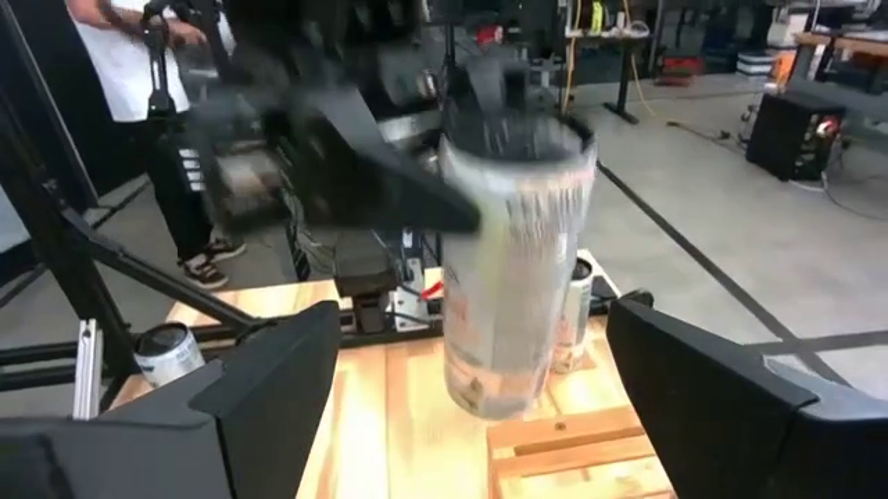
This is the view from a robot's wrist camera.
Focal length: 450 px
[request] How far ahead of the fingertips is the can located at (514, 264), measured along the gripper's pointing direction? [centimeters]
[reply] The can located at (514, 264): 6.1 centimeters.
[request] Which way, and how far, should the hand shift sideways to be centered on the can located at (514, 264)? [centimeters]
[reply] For the can located at (514, 264): 1.7 centimeters to the right.
